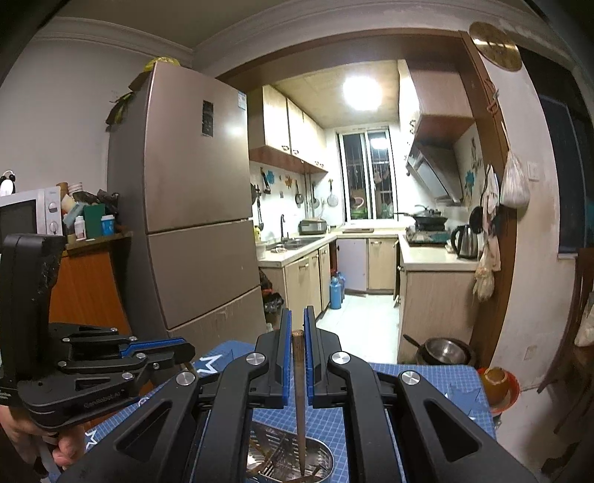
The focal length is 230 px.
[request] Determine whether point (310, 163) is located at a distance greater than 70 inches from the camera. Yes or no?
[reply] Yes
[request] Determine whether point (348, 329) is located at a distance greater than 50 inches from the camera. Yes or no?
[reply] Yes
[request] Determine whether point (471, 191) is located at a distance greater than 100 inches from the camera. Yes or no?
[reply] No
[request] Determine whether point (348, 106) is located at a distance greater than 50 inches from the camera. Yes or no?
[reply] Yes
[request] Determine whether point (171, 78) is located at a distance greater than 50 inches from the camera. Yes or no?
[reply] No
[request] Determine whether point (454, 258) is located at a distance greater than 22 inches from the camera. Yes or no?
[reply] Yes
